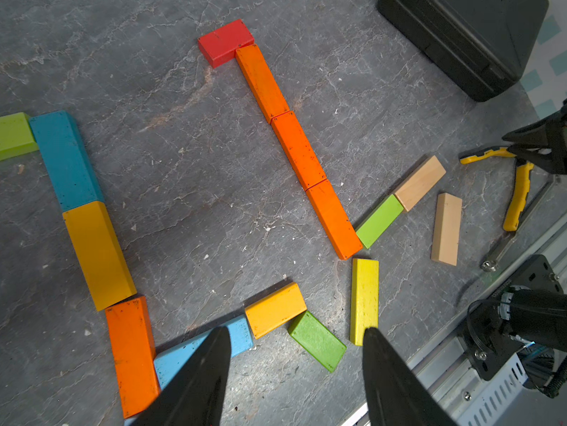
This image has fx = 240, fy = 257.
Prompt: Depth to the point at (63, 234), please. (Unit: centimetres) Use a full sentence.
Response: The distance between the lens and the point at (63, 234) is 23.4 cm.

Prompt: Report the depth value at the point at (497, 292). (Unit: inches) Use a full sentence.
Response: Seen from the camera, the point at (497, 292) lies at a depth of 12.7 in.

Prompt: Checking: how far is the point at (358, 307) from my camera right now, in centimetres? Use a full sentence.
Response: Seen from the camera, the point at (358, 307) lies at a depth of 26.9 cm.

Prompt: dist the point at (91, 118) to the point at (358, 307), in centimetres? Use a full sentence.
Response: The real-world distance between the point at (91, 118) and the point at (358, 307) is approximately 34.3 cm.

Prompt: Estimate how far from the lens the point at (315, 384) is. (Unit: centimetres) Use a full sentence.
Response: The point at (315, 384) lies at roughly 26.1 cm from the camera.

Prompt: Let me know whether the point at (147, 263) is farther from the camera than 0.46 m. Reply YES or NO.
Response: NO

